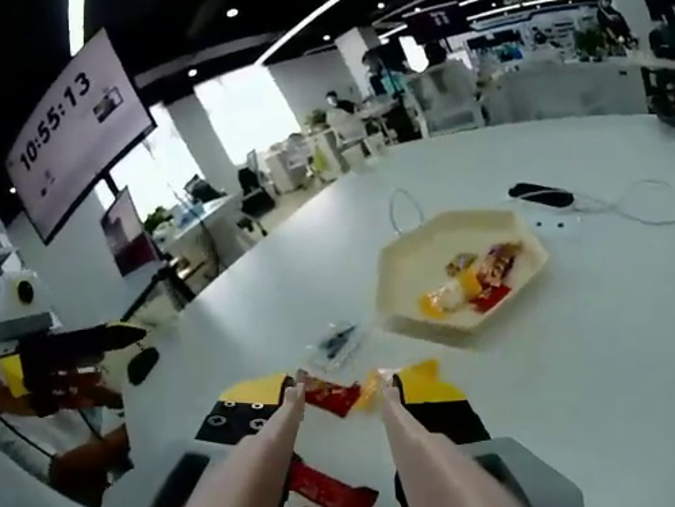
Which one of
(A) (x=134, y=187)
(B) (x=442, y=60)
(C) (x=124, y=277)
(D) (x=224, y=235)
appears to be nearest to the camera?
(C) (x=124, y=277)

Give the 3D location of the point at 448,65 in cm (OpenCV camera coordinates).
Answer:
(84.1, -141.7, 170.6)

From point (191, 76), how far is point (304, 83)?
2.526 meters

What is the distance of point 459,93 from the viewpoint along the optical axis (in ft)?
5.718

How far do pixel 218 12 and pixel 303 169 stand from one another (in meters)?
2.899

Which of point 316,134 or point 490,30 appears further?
point 490,30

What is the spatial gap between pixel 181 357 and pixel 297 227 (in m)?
0.436

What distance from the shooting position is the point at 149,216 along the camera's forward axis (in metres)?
2.521

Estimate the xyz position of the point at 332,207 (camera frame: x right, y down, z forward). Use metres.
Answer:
(-0.013, -0.121, 0.750)

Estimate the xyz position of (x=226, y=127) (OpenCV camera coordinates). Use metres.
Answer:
(-2.043, -2.267, 4.573)

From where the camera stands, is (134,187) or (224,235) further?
(134,187)

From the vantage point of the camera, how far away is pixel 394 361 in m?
0.271

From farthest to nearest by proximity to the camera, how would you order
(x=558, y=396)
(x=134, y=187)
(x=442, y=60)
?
(x=134, y=187), (x=442, y=60), (x=558, y=396)

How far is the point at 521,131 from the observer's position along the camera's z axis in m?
0.623

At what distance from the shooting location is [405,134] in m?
3.750

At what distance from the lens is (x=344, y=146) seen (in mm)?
3545

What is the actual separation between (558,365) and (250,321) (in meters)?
0.440

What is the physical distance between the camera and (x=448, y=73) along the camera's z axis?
173.8cm

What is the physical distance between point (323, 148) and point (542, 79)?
3462 millimetres

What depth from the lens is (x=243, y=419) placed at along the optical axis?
7.3 centimetres

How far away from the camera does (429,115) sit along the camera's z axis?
6.203ft

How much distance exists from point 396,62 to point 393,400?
4042 mm

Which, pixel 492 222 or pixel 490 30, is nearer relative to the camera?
pixel 492 222
